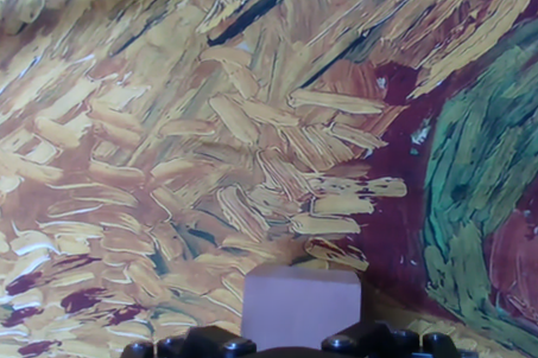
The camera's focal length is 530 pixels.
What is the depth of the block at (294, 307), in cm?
26.5
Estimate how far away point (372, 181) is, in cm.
32.7
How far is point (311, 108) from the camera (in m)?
0.332
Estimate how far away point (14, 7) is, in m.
0.333
